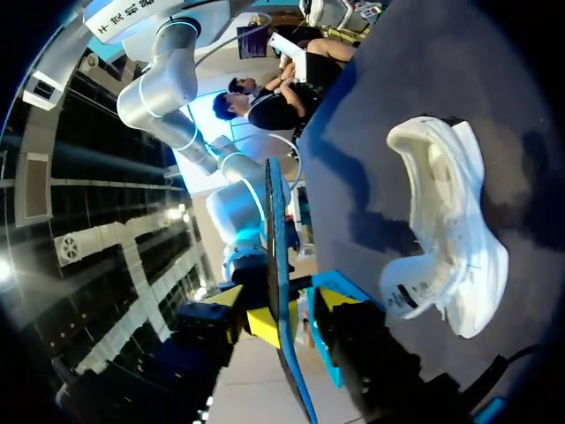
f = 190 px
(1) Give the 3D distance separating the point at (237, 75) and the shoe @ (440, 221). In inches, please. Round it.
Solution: approx 104 in
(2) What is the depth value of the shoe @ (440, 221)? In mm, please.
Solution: About 179 mm from the camera.
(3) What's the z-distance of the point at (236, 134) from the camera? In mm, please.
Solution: It's 1864 mm away.
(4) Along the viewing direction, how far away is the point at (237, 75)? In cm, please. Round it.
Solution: Estimated at 189 cm.
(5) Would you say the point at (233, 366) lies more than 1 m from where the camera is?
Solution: yes
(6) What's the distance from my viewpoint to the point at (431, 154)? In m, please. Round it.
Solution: 0.18 m from the camera.
